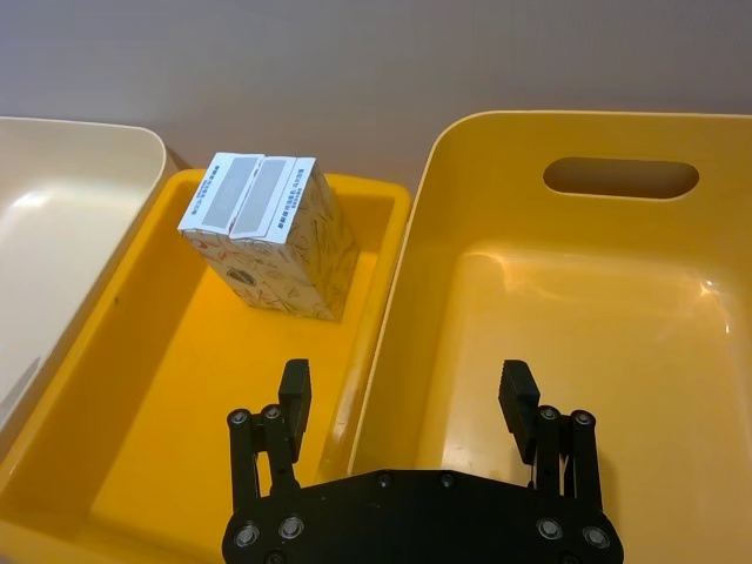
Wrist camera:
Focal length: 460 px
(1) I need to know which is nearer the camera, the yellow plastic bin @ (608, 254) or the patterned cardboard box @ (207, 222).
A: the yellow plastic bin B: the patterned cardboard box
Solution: B: the patterned cardboard box
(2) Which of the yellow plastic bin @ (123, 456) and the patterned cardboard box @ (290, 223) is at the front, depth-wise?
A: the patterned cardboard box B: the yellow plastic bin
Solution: A: the patterned cardboard box
